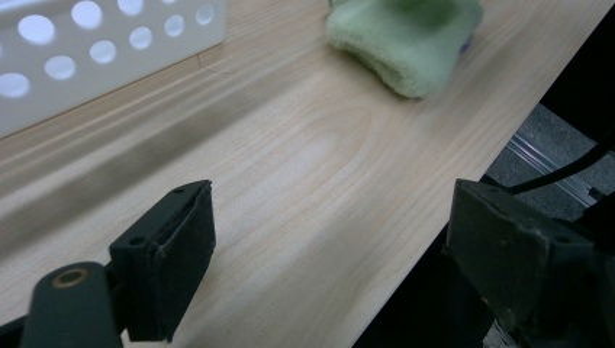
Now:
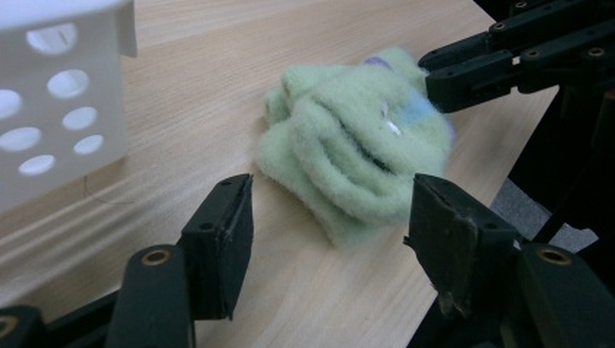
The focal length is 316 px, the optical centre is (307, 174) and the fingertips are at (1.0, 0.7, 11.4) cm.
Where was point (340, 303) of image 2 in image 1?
[414, 145]
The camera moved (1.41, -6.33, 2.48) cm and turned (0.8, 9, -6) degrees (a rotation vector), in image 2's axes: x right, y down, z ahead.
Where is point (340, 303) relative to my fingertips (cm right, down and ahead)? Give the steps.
Same point in image 1: (414, 145)
Lens distortion: small
Corrected for the turn = (414, 145) rotated by (-0.8, -9, 6) degrees = (363, 159)
Shift in y = 159 − 303 = -144 px
Pixels from centre = 159 − 174 = -15 px
Depth = (focal length × move down − pixels from centre × move ahead) ÷ shift = (316 × (-6.33) − (-15) × 2.48) ÷ (-144) = (-2000.28 − (-37.2)) ÷ (-144) = -1963.08 ÷ (-144) = 13.6 cm
Right of the camera = (x − centre x) × depth ÷ focal length = (340 − 307) × 13.6 ÷ 316 = 1.4 cm
Down from the camera = (y − centre y) × depth ÷ focal length = (303 − 174) × 13.6 ÷ 316 = 5.6 cm
From the fingertips = (right, down, depth) − fingertips = (1.4, 5.6, 13.6) − (1.0, 0.7, 11.4) = (0.4, 4.9, 2.2) cm
Between the fingers? no
